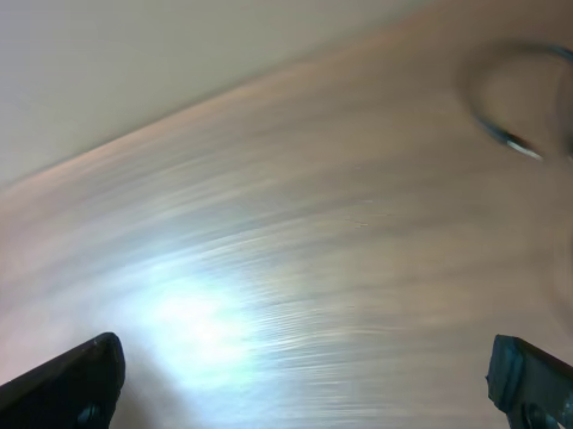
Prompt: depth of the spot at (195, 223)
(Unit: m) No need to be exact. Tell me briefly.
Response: Looking through the camera, the spot at (195, 223) is about 0.55 m away.

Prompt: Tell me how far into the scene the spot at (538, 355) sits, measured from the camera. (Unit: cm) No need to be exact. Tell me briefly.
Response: Looking through the camera, the spot at (538, 355) is about 8 cm away.

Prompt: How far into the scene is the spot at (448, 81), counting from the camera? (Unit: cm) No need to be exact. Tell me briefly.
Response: From the viewpoint of this photo, the spot at (448, 81) is 45 cm away.

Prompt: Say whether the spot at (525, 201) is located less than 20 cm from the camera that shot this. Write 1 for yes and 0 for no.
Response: 0

